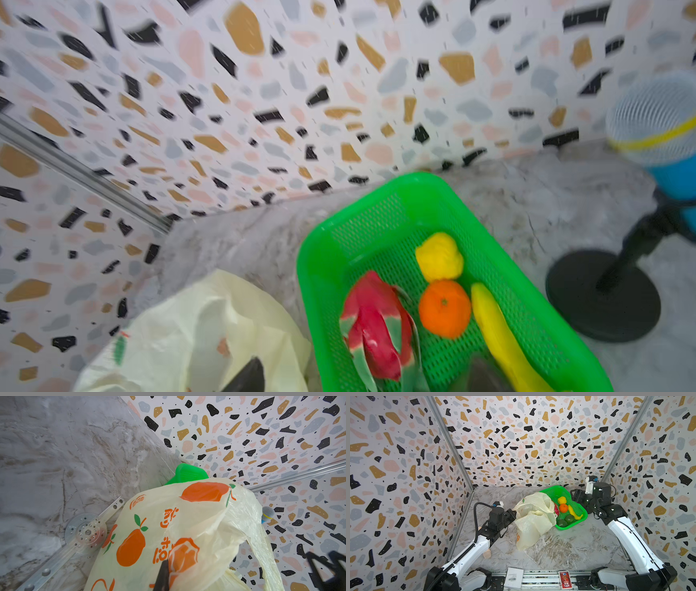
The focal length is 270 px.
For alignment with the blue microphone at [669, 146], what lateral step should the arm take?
19.3 cm to the right.

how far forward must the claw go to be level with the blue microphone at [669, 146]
10.6 cm.

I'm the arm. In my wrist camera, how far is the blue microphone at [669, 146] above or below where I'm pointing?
4.9 cm up.

